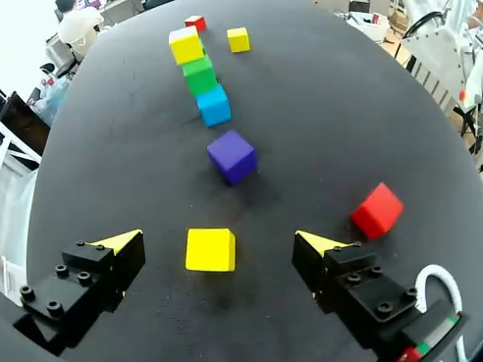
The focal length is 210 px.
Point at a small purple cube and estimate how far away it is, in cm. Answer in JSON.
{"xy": [233, 154], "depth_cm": 17.0}
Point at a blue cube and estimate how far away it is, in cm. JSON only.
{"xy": [213, 104], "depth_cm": 20.6}
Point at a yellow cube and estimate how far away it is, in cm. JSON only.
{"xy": [209, 246], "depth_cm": 13.4}
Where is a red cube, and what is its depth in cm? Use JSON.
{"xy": [375, 217], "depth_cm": 11.6}
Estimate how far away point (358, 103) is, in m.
0.206
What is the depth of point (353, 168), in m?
0.168
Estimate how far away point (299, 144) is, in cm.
19.5
